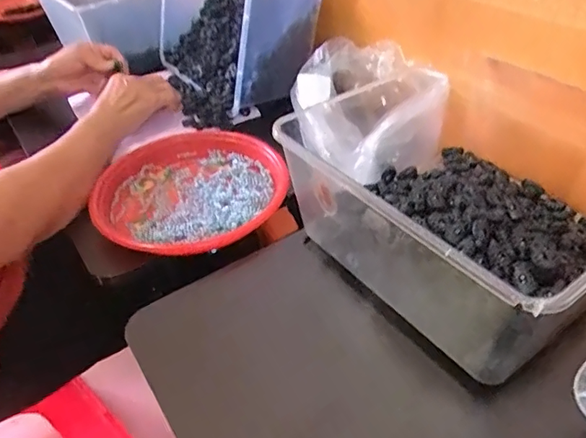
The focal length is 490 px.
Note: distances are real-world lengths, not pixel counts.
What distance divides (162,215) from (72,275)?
165 mm

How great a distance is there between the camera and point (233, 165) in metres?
0.68

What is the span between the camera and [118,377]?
56.22 inches

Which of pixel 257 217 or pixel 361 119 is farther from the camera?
pixel 361 119

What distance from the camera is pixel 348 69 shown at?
0.74 m

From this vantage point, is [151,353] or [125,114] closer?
[151,353]

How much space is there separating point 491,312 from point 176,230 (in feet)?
1.15

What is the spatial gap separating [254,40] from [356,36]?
0.17 m

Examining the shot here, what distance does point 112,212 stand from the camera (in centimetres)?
62.1

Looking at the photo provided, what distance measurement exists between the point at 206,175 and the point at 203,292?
0.21m

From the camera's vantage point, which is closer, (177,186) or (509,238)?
(509,238)

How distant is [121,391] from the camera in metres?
1.43

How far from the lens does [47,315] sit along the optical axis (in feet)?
2.31

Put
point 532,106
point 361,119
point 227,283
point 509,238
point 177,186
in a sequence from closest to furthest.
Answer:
point 509,238 < point 227,283 < point 532,106 < point 177,186 < point 361,119

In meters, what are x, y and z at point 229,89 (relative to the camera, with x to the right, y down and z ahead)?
(-0.104, -0.210, 0.800)

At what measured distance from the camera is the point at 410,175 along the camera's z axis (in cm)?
63.3

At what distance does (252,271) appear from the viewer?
54.2 cm

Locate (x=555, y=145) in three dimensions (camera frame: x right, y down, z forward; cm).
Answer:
(30.4, -8.5, 57.2)

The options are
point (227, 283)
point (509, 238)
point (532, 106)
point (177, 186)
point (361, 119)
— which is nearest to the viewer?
point (509, 238)

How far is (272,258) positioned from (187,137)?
0.27 m

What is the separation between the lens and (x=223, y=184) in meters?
0.65

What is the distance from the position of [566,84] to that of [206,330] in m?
0.47

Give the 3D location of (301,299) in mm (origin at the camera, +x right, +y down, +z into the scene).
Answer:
(9, 88, 539)
